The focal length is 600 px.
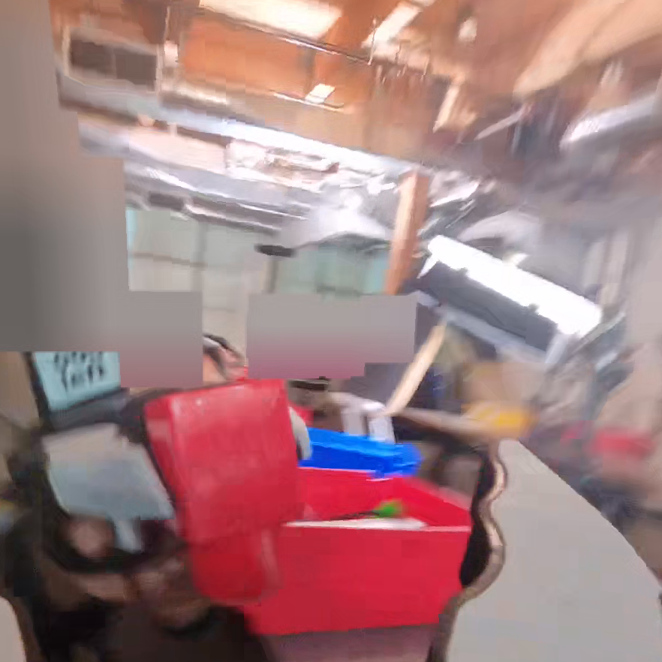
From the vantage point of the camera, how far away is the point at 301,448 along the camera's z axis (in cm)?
16.9

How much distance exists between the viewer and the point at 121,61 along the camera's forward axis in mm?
4573

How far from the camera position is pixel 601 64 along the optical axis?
5274 mm

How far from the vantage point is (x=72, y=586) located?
1.110ft
